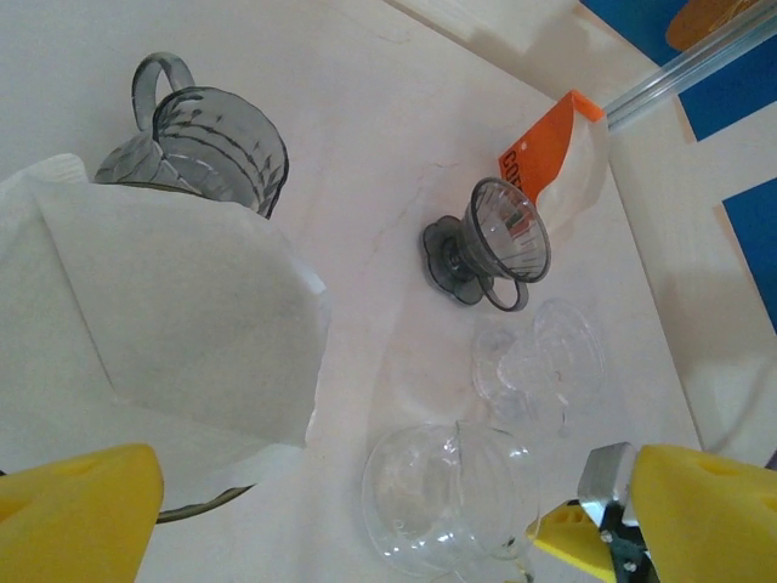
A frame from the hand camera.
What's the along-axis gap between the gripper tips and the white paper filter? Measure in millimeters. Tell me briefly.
Roughly 87 mm.

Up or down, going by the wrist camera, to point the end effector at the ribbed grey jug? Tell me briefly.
Up.

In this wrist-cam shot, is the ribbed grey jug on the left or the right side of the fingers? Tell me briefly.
Left, I think.

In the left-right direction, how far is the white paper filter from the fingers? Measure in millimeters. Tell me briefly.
About 80 mm to the left, I think.

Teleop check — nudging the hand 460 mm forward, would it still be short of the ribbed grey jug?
Nope

